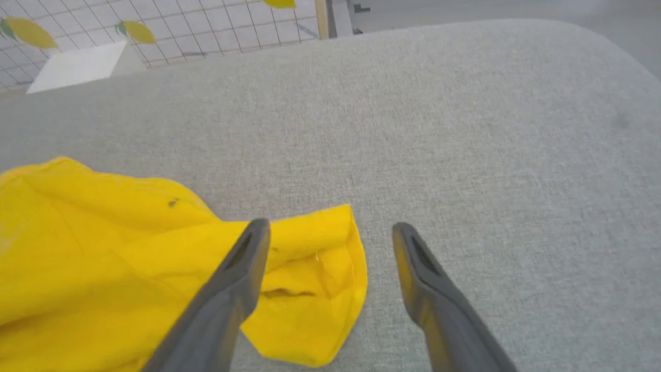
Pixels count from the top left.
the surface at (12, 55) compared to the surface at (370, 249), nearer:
The surface at (370, 249)
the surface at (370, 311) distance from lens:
15 cm
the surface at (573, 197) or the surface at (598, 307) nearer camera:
The surface at (598, 307)
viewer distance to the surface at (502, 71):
23 cm
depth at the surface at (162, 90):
26 cm
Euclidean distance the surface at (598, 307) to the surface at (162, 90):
32 cm
